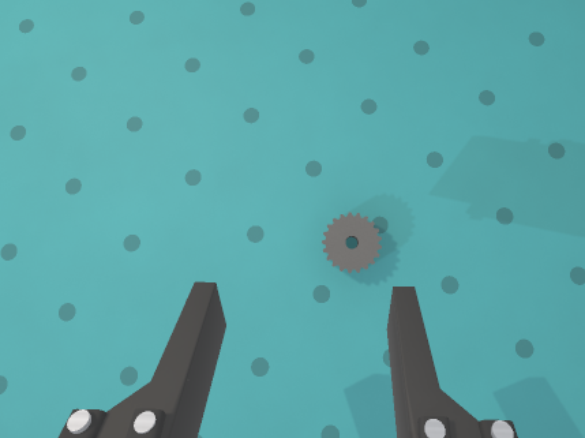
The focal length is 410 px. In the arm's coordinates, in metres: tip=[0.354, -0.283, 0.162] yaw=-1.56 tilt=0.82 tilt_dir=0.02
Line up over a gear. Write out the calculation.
Gear: at (364, 242)
Spot straight below the gripper: (318, 288)
Error right in the picture ≈ 0.023 m
Error up in the picture ≈ 0.024 m
Picture right, in the arm's axes = (cos(yaw), sin(yaw)) = (cos(-1.56), sin(-1.56)) = (0.011, -1.000)
Picture up, in the arm's axes = (-sin(yaw), cos(yaw)) = (1.000, 0.011)
Move = error right × picture right + error up × picture up = 0.023 × (0.011, -1.000) + 0.024 × (1.000, 0.011) = (0.024, -0.023) m
Target = tip + move = (0.354, -0.283) + (0.024, -0.023) = (0.378, -0.306) m
Length of the move = √(0.024² + (-0.023)²) = 0.033 m
Lined up before the move (within 0.02 m)? 0.033 ≥ 0.02, so no
